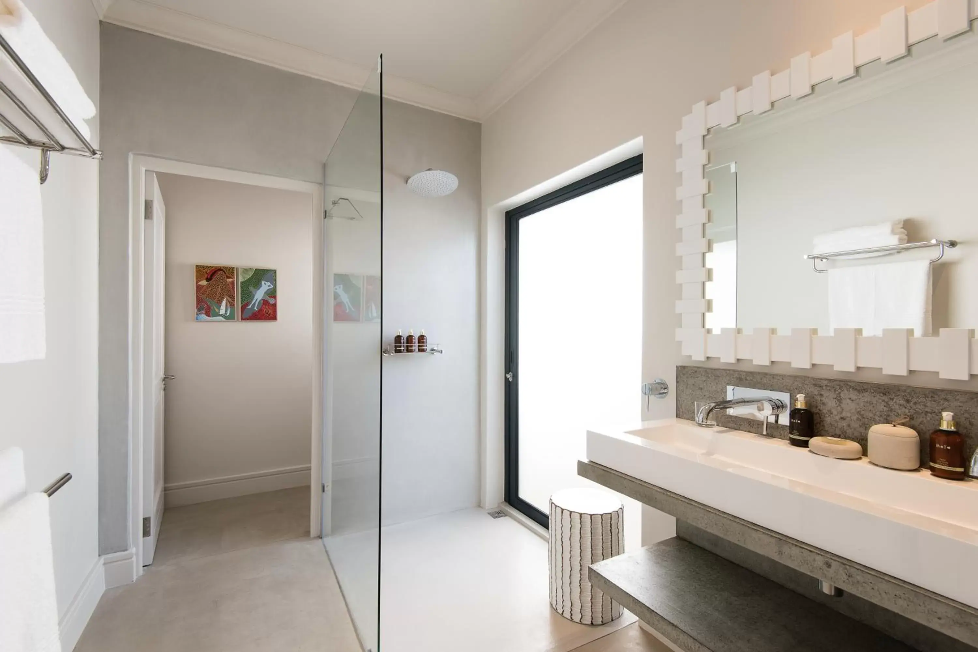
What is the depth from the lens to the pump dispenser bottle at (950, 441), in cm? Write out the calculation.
Opposite edges: (947, 411), (947, 479)
True size parallel to the image plane ~ 14.7 cm
Size in the image = 479 - 411 = 68 px
Focal length ~ 450 px
Depth = focal length * true size / size in the image = 450 * 14.7 / 68 = 97.3 cm
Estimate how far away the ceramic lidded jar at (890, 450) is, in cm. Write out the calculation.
Opposite edges: (867, 446), (920, 446)
True size parallel to the image plane ~ 12.3 cm
Size in the image = 920 - 867 = 53 px
Depth = focal length * true size / size in the image = 450 * 12.3 / 53 = 104.4 cm
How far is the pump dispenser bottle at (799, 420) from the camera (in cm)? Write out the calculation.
Opposite edges: (801, 393), (801, 447)
True size parallel to the image plane ~ 15.0 cm
Size in the image = 447 - 393 = 54 px
Depth = focal length * true size / size in the image = 450 * 15.0 / 54 = 125.0 cm
